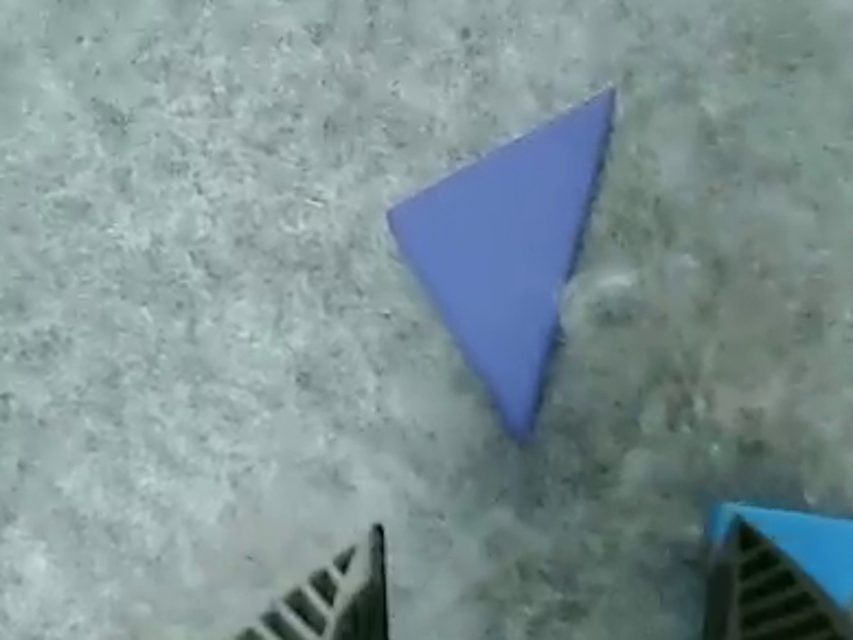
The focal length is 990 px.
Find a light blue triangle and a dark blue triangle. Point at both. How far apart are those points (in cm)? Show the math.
Light blue triangle: pixel (845, 553), depth ≈ 15.2 cm
Dark blue triangle: pixel (487, 237), depth ≈ 17.4 cm
Offset in the image plane ≈ 7.6 cm
Depth offset = 17.4 − 15.2 = 2.2 cm
Total distance = √(offset in the image plane² + depth offset²) = √(7.6² + 2.2²) = 7.9 cm
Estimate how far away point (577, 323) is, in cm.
17.9
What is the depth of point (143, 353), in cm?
18.1
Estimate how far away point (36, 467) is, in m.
0.177
